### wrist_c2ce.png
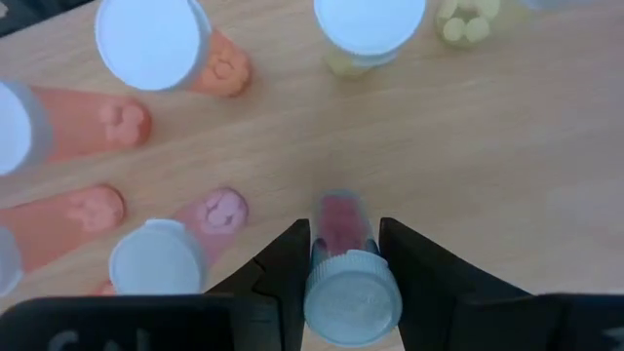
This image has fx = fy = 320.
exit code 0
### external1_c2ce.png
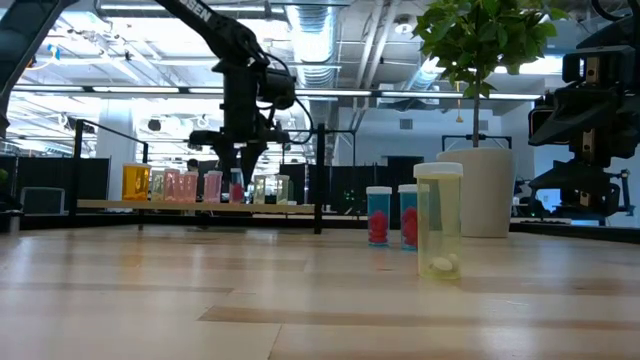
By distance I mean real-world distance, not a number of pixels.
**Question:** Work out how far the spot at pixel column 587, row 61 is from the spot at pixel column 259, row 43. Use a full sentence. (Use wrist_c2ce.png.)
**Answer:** Measured point to point, the spot at pixel column 587, row 61 and the spot at pixel column 259, row 43 are 13.8 centimetres apart.

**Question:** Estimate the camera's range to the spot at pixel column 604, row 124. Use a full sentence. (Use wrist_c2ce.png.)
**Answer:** The image puts the spot at pixel column 604, row 124 at a depth of 13.5 centimetres.

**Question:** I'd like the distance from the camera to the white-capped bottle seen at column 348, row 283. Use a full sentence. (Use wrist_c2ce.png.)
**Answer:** The white-capped bottle seen at column 348, row 283 is at a depth of 8.0 centimetres.

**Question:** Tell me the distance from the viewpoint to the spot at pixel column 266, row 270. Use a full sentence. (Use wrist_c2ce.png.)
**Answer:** The camera sees the spot at pixel column 266, row 270 at a depth of 6.9 centimetres.

